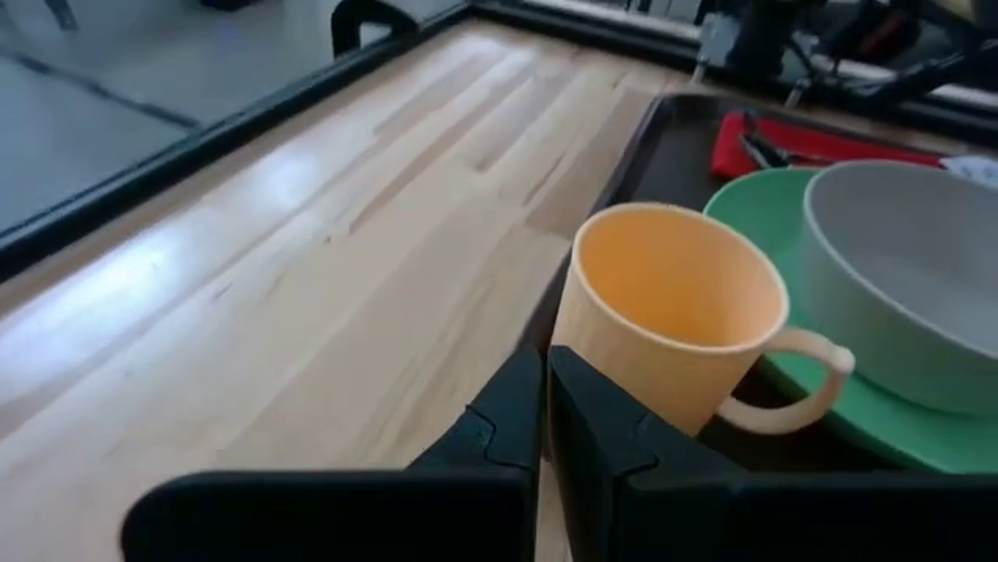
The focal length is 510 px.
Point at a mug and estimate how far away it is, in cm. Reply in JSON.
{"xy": [674, 311], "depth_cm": 25.1}
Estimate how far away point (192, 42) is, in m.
2.59
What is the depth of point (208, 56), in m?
2.49
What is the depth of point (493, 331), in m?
0.29
